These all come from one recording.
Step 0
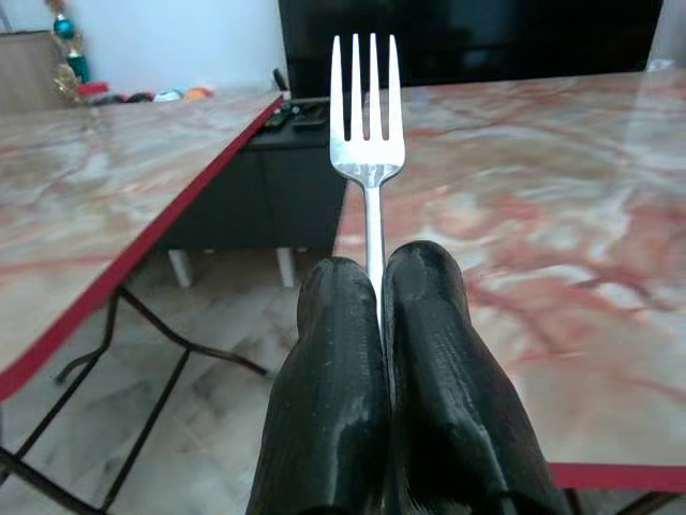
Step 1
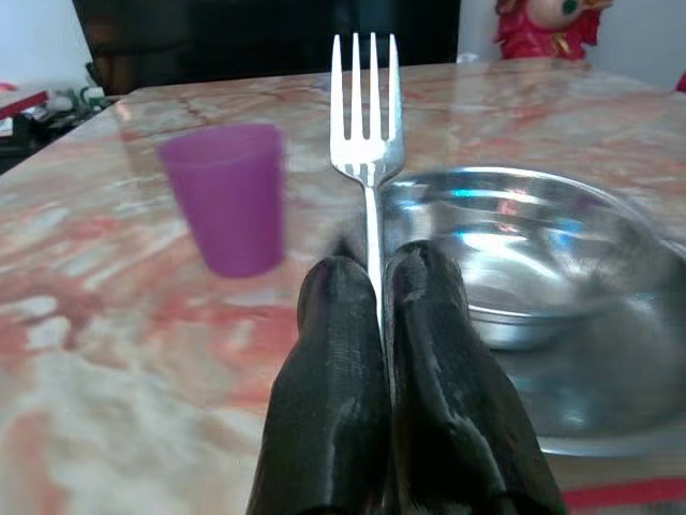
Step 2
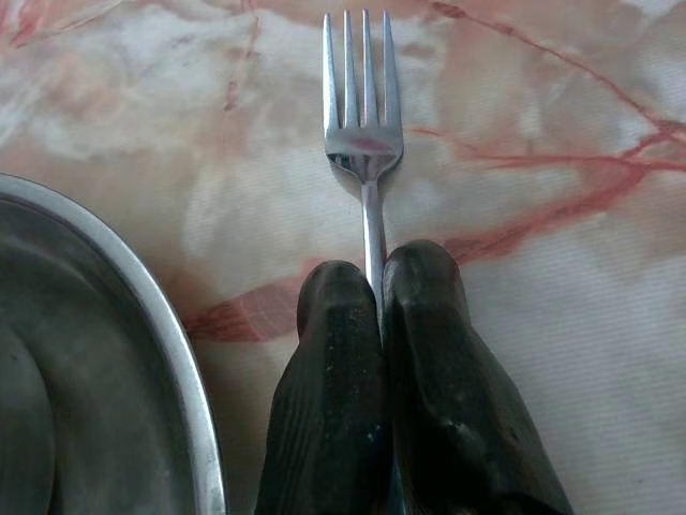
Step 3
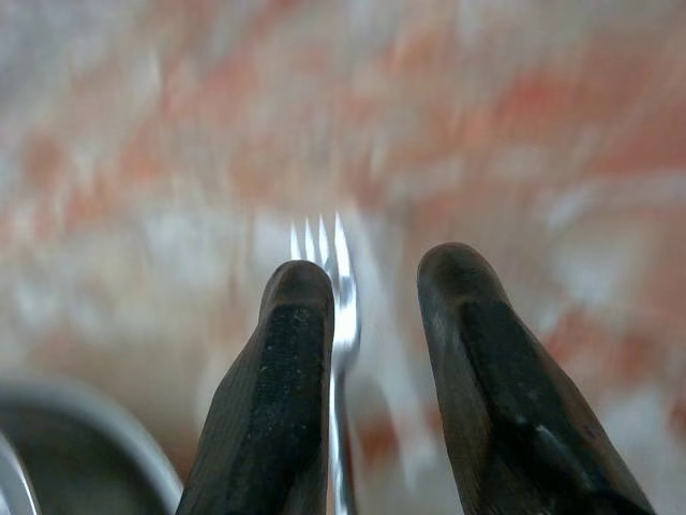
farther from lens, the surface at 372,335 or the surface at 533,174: the surface at 533,174
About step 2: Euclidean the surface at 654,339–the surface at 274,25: 15.6 centimeters
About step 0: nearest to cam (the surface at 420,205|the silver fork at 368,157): the silver fork at 368,157
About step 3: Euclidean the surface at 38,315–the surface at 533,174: 23.0 centimeters
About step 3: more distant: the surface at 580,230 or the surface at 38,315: the surface at 38,315
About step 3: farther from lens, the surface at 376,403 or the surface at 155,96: the surface at 155,96
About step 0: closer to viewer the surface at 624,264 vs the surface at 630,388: the surface at 630,388
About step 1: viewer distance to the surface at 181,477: 16.9 centimeters
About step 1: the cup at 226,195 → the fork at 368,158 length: 11.5 centimeters
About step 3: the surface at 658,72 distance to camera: 20.8 centimeters
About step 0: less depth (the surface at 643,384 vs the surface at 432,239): the surface at 643,384
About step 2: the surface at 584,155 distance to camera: 12.2 centimeters
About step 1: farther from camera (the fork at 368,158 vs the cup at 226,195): the cup
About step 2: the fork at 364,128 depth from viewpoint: 13.7 centimeters
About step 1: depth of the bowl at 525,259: 24.1 centimeters
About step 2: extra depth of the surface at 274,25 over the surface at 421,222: 4.1 centimeters
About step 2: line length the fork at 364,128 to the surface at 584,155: 6.4 centimeters
